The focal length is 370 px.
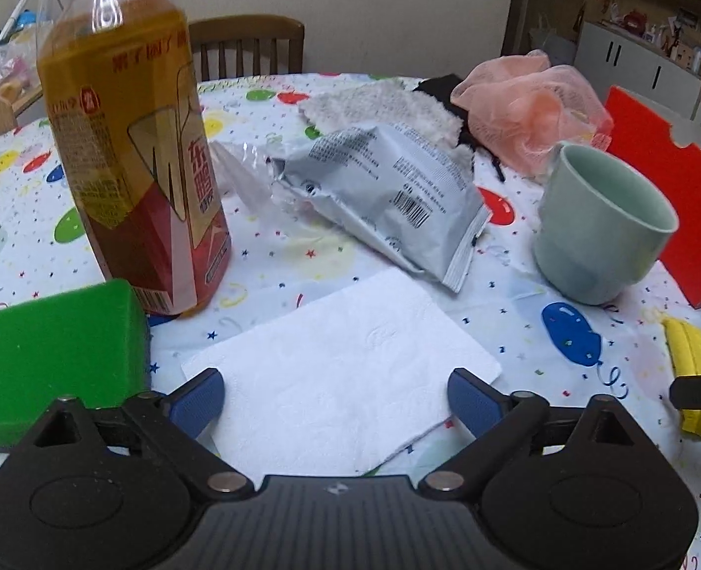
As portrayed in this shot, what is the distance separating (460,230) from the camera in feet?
0.683

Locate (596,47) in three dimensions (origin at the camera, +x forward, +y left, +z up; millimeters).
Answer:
(1597, -1581, 1497)

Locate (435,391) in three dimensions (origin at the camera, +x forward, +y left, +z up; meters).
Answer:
(0.157, -0.038, -0.047)

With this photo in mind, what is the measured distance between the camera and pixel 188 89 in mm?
123

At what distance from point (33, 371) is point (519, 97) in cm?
37.3

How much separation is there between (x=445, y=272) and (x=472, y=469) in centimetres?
14.4

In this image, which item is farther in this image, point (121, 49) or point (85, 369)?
point (85, 369)

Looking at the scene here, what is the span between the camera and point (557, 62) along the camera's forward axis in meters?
2.091

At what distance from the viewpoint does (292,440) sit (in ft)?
0.457

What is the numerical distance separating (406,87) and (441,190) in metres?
0.329

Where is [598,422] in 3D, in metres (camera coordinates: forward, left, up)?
(0.076, -0.065, -0.036)

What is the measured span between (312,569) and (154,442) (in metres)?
0.049

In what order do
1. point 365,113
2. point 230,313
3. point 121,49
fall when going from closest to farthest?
1. point 121,49
2. point 230,313
3. point 365,113

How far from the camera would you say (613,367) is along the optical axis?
17.3cm

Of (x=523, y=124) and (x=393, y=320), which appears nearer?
(x=393, y=320)

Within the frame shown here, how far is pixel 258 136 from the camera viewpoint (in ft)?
1.037

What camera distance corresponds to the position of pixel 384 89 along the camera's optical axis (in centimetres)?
33.8

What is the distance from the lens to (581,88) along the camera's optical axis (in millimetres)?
253

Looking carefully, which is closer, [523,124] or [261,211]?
[261,211]

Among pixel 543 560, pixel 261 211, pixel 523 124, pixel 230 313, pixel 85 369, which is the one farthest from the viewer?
pixel 523 124

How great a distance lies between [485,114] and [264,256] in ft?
0.759

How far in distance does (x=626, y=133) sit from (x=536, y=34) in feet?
9.443

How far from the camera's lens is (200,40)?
83.0 cm
